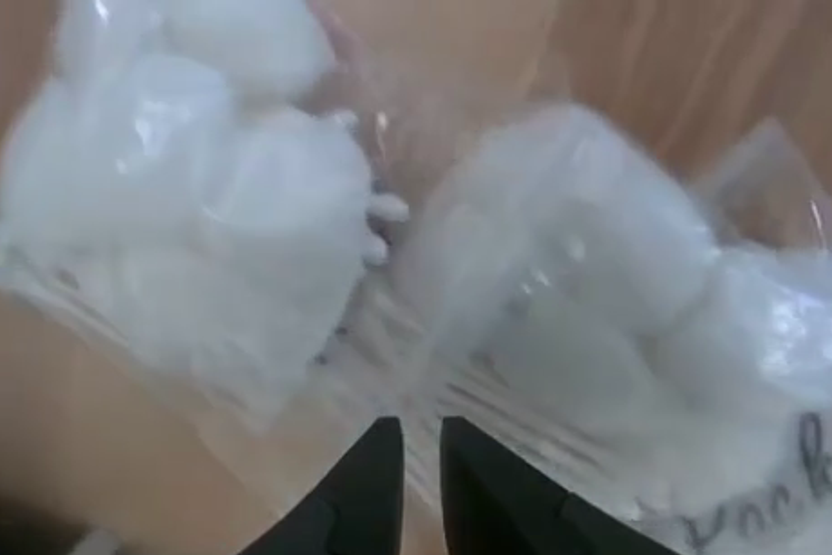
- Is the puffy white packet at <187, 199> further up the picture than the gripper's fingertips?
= yes
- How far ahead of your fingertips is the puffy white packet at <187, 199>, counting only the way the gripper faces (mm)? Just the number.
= 13
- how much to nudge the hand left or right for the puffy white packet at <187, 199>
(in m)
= left: 0.045
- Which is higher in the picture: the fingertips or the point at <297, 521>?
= the fingertips
